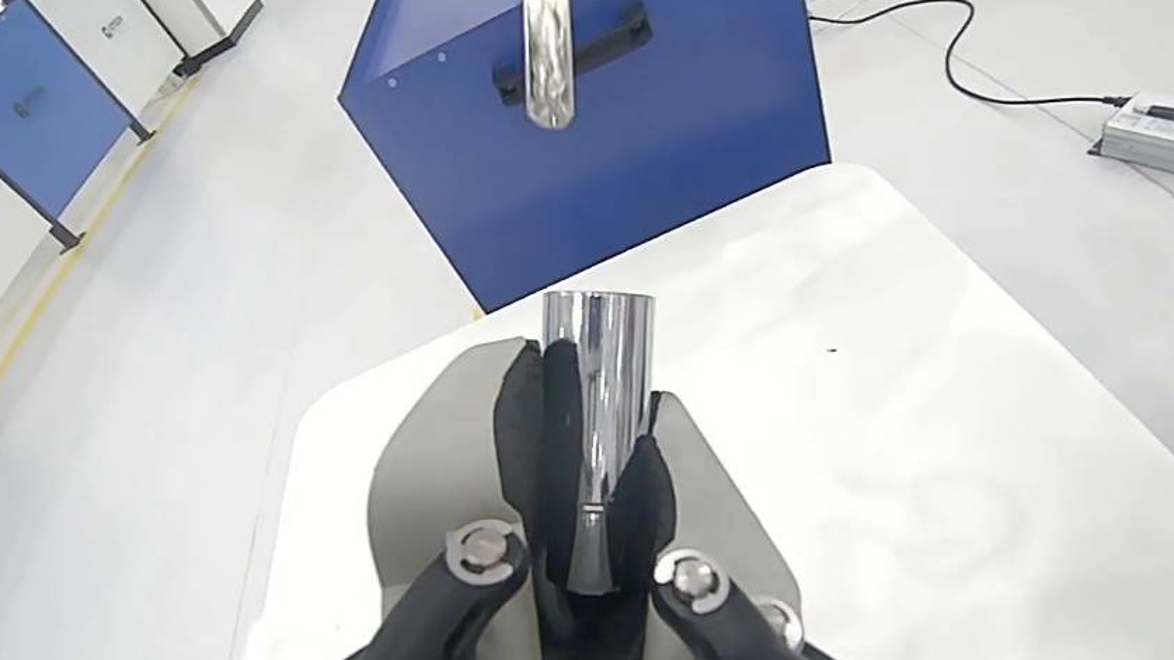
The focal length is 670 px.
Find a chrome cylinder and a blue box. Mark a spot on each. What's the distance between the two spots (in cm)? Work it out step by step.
Chrome cylinder: pixel (609, 330), depth ≈ 10.9 cm
Blue box: pixel (696, 108), depth ≈ 62.0 cm
Offset in the image plane ≈ 28.3 cm
Depth offset = 62.0 - 10.9 = 51.1 cm
Straight-line distance = √(offset in the image plane² + depth offset²) = √(28.3² + 51.1²) = 58.4 cm
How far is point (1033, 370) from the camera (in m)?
0.406
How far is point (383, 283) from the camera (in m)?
2.011
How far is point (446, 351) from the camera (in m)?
0.655
